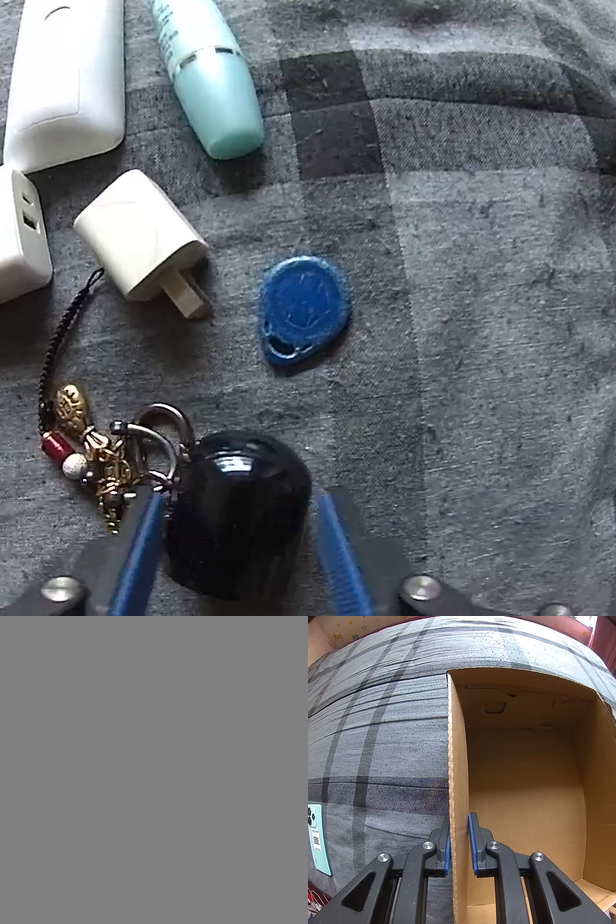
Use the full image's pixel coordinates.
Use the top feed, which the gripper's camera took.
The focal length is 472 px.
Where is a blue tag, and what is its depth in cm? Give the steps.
Pixel: (302, 311)
Endpoints: (298, 257), (310, 360)
Size in the image = sqrt((310 - 298)**2 + (360 - 257)**2) = 104 px
Real size ~ 3.0 cm
Distance = focal length * real size / size in the image = 472 * 3.0 / 104 = 13.6 cm
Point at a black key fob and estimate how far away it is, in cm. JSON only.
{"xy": [240, 521], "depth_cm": 11.5}
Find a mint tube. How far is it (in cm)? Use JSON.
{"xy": [205, 63], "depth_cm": 12.3}
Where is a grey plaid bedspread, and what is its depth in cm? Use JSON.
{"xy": [517, 193], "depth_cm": 12.9}
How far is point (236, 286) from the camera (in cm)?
13.9
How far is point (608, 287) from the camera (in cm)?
12.8
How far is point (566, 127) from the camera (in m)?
0.126
